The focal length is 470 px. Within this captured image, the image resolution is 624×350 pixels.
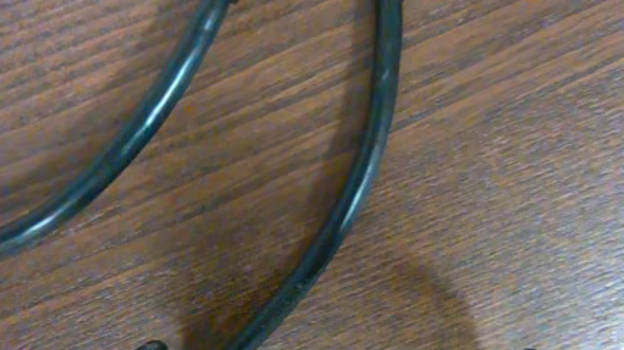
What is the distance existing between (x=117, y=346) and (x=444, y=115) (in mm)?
91

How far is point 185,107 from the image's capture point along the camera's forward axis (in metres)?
0.108

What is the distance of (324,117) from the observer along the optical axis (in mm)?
106

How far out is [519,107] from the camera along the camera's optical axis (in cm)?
10.3

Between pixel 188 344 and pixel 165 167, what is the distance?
0.041 metres

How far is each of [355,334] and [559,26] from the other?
0.084 m

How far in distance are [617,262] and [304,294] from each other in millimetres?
72

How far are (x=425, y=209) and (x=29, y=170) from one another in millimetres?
90

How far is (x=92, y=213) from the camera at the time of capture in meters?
0.110

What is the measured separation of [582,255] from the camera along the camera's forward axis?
3.96 inches

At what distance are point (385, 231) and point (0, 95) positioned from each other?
0.091 meters

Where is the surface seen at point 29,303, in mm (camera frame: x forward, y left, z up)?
(110, 64, -29)

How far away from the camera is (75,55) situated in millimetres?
110

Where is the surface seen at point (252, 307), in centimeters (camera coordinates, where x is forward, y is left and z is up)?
(10.6, 1.3, -3.0)

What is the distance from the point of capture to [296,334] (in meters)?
0.105

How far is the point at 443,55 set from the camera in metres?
0.104

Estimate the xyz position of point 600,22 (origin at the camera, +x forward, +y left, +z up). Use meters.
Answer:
(0.102, -0.065, 0.034)

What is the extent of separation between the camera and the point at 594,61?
102 millimetres
